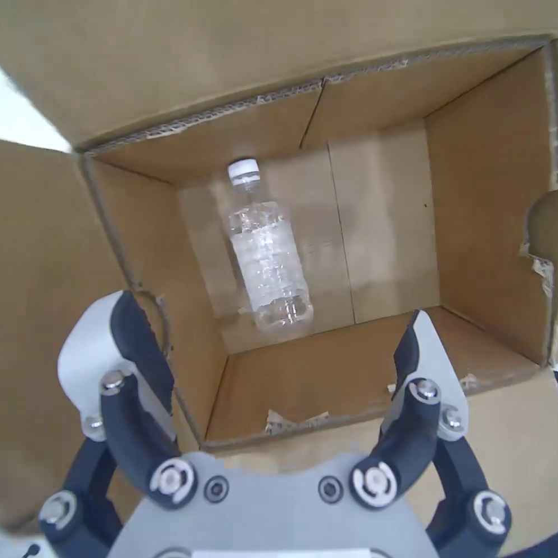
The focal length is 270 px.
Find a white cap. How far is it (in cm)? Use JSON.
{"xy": [245, 166], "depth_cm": 25.4}
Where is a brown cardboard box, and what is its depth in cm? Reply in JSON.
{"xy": [408, 135], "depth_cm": 29.0}
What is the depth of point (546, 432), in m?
0.197
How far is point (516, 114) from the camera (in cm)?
17.8
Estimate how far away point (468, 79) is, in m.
0.183
